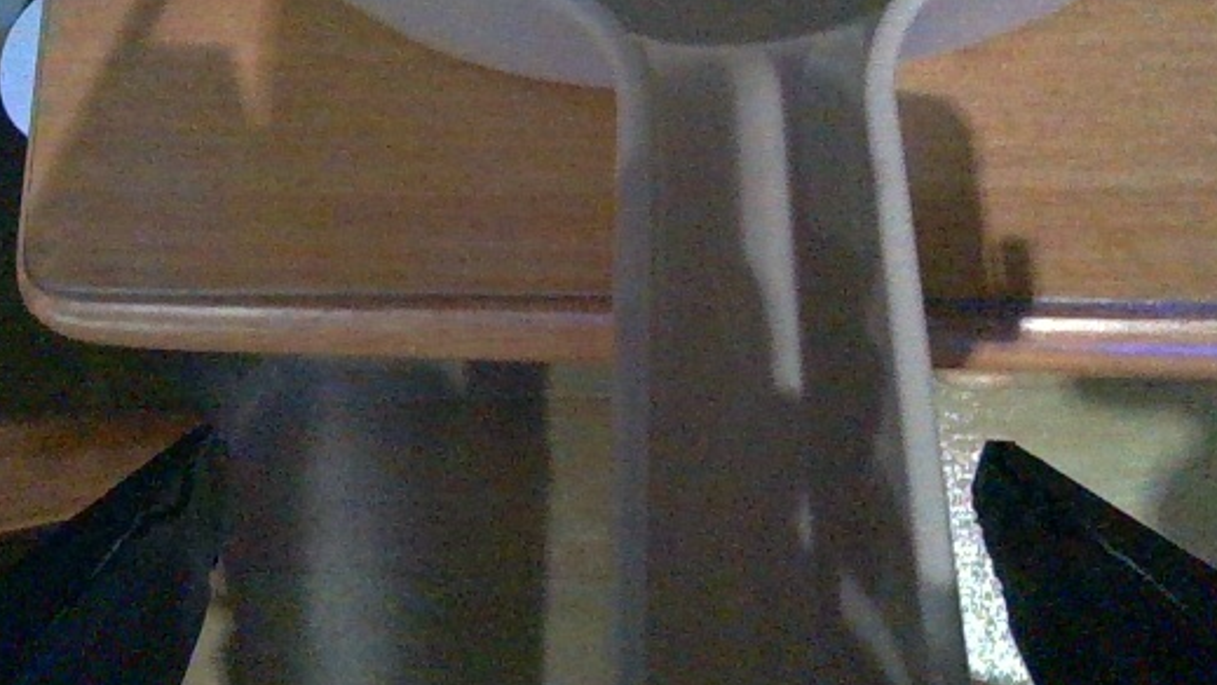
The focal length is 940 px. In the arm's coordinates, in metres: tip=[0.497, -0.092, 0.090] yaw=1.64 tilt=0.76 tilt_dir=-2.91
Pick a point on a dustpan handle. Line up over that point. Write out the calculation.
Dustpan handle: pixel (777, 472)
Where the gripper would land: (599, 468)
Gap right in the picture: about 0.018 m
Gap up in the picture: about 0.000 m
Picture right, in the arm's axes = (cos(yaw), sin(yaw)) = (cos(1.64), sin(1.64)) = (-0.069, 0.998)
Picture up, in the arm's axes = (-sin(yaw), cos(yaw)) = (-0.998, -0.069)
Move = gap right * picture right + gap up * picture up = 0.018 * (-0.069, 0.998) + 0.000 * (-0.998, -0.069) = (-0.001, 0.018) m
Goal = tip + move = (0.497, -0.092) + (-0.001, 0.018) = (0.496, -0.074) m
Length of the move = sqrt((-0.001)^2 + 0.018^2) = 0.018 m
Already lined up (within 0.02 m)? 0.018 < 0.02, so yes
